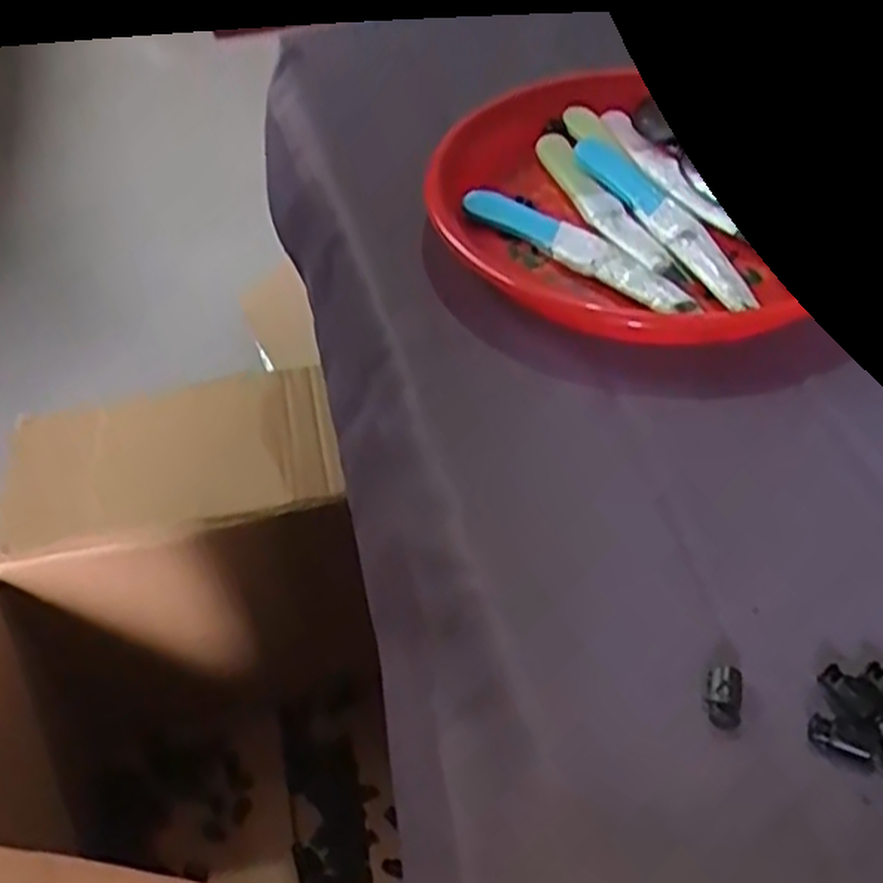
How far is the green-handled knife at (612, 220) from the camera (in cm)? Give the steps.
Opposite edges: (546, 133), (682, 288)
True size across the line of sight ≈ 11.7 cm
Apparent size = √((682 − 546)² + (288 − 133)²) = 206 px
Focal length ≈ 890 px
Depth = focal length × true size ÷ apparent size = 890 × 11.7 ÷ 206 = 50.5 cm
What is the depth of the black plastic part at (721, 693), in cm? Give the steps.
Opposite edges: (726, 664), (720, 728)
True size across the line of sight ≈ 2.3 cm
Apparent size = √((726 − 720)² + (728 − 664)²) = 64 px
Depth = focal length × true size ÷ apparent size = 890 × 2.3 ÷ 64 = 32.0 cm
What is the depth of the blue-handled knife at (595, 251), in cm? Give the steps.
Opposite edges: (465, 194), (699, 309)
True size across the line of sight ≈ 14.1 cm
Apparent size = √((699 − 465)² + (309 − 194)²) = 261 px
Depth = focal length × true size ÷ apparent size = 890 × 14.1 ÷ 261 = 48.1 cm
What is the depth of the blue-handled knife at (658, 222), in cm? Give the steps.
Opposite edges: (583, 139), (757, 308)
True size across the line of sight ≈ 13.6 cm
Apparent size = √((757 − 583)² + (308 − 139)²) = 243 px
Depth = focal length × true size ÷ apparent size = 890 × 13.6 ÷ 243 = 49.8 cm
